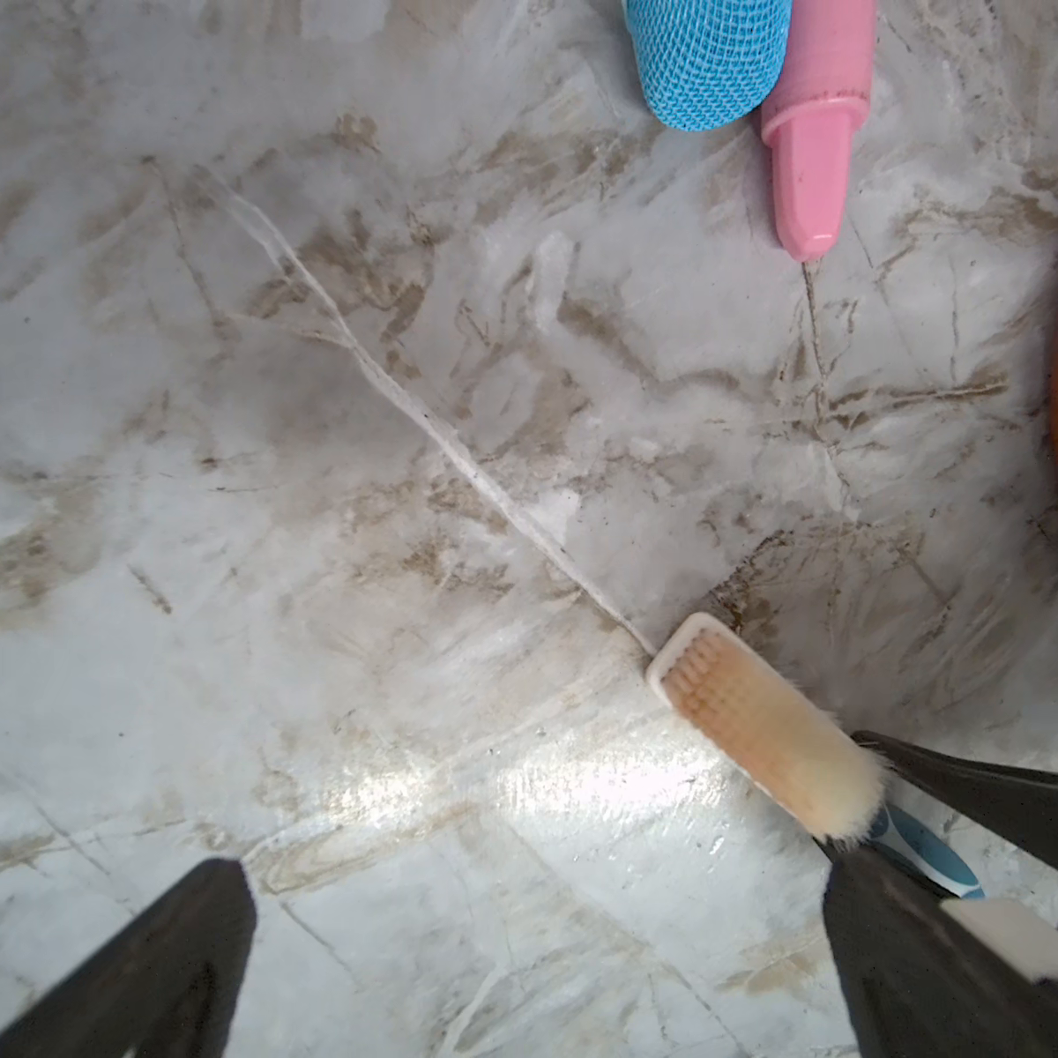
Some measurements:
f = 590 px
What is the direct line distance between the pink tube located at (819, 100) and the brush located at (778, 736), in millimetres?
187mm
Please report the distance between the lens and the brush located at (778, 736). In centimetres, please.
19.7cm
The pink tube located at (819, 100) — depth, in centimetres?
18.1cm
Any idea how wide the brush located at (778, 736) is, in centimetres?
3.1cm
